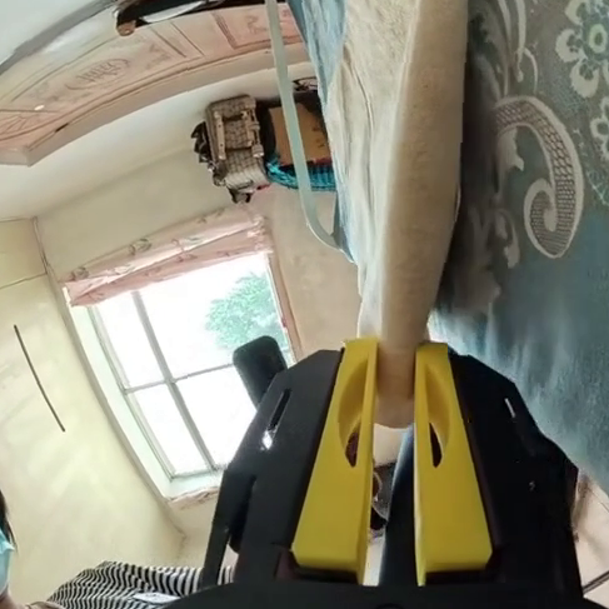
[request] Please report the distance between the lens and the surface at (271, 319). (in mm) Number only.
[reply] 3834
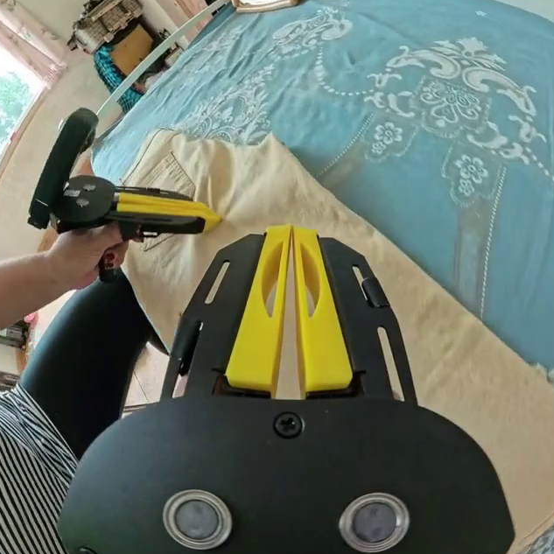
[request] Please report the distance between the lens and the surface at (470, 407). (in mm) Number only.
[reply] 194
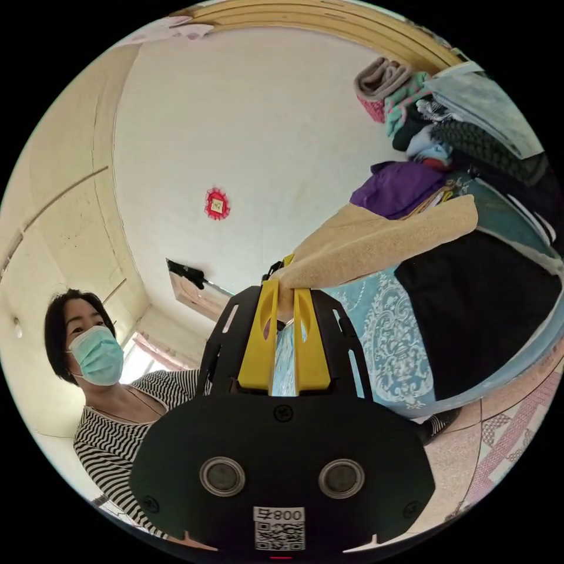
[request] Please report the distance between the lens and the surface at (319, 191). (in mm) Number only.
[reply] 704
